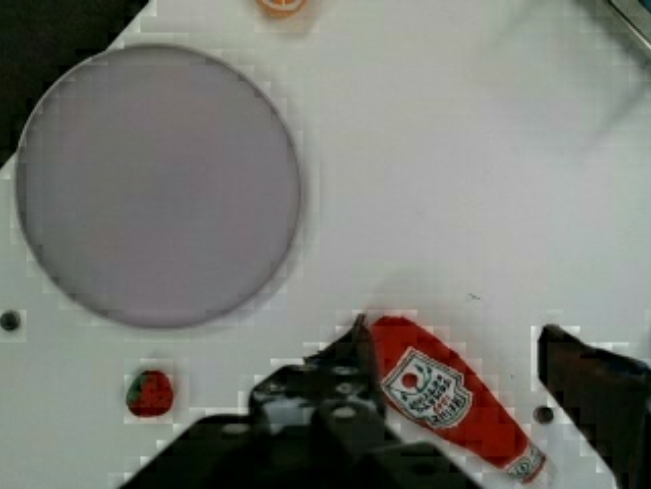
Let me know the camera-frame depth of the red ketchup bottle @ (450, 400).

About 51.9 cm.

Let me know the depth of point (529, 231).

About 54.7 cm.

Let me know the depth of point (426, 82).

About 54.4 cm.

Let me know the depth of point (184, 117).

About 50.8 cm.

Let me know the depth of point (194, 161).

About 51.1 cm.

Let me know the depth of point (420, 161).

About 54.5 cm.

